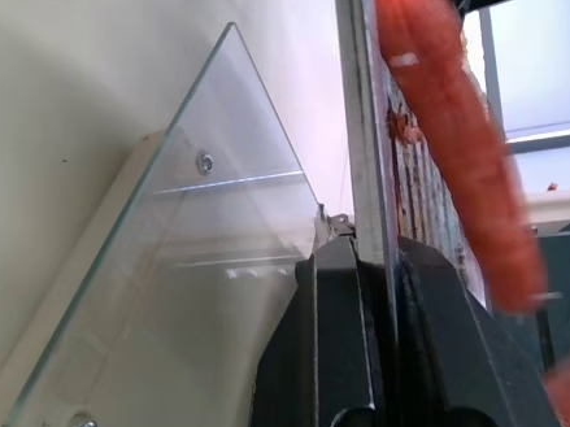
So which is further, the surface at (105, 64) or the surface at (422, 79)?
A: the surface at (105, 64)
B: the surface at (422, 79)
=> A: the surface at (105, 64)
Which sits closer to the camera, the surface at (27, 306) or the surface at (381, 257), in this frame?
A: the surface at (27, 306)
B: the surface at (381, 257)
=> B: the surface at (381, 257)
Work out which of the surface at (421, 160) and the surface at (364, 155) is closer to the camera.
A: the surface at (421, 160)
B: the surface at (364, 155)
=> B: the surface at (364, 155)
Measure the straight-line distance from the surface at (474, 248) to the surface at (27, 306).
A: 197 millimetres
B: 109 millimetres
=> B: 109 millimetres
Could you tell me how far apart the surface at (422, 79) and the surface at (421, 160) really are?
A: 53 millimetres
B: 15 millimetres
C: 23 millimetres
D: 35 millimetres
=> D: 35 millimetres
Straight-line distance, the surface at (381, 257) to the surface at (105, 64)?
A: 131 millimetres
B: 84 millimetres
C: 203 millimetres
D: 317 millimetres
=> A: 131 millimetres
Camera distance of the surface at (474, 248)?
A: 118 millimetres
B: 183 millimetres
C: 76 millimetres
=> A: 118 millimetres
